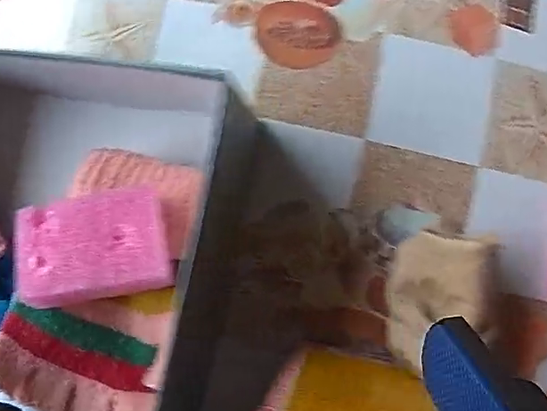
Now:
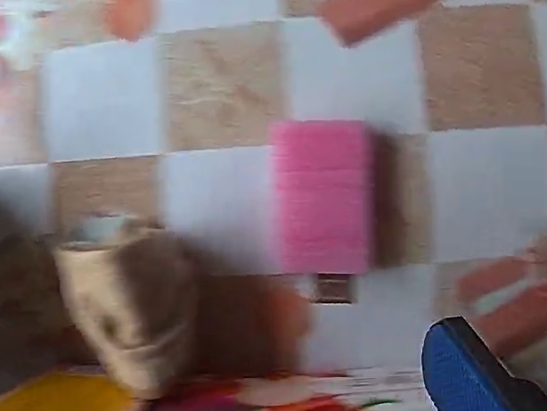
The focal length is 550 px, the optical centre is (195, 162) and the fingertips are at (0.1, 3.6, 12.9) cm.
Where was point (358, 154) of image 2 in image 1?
out of view
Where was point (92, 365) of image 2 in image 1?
[356, 349]
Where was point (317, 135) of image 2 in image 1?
out of view
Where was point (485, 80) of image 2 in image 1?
out of view
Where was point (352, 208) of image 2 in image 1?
out of view
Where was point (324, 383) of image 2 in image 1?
out of view
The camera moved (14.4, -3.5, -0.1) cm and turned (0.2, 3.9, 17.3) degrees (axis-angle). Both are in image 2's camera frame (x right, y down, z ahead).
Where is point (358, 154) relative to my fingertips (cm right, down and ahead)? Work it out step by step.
Same point in image 1: out of view, so can't triangulate
Estimated depth ≈ 23.6 cm
Right of the camera ≈ 7.2 cm
Down from the camera ≈ -0.3 cm
From the fingertips = (right, down, depth) - fingertips = (7.2, -0.3, 23.6) - (0.1, 3.6, 12.9) = (7.1, -3.9, 10.7) cm
Between the fingers? no
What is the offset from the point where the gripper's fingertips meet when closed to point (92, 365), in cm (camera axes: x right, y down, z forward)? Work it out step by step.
Same point in image 1: (356, 349)
Lens distortion: large, but it mostly cancels out here
Corrected for the turn = (356, 349) rotated by (-0.2, -3.9, -17.3) degrees = (364, 298)
Shift in x = 364 - 92 = 272 px
Pixels from centre = 364 - 195 = 169 px
Depth = (focal length · move right - pixels from centre · move ahead) / shift = (550 · 14.4 - 169 · (-0.1)) / 272 = (7920 - (-16.9)) / 272 = 7936.9 / 272 = 29.2 cm
Right of the camera ≈ -5.9 cm
Down from the camera ≈ 11.5 cm
From the fingertips = (right, down, depth) - fingertips = (-5.9, 11.5, 29.2) - (0.1, 3.6, 12.9) = (-6.0, 7.9, 16.3) cm
Between the fingers? no
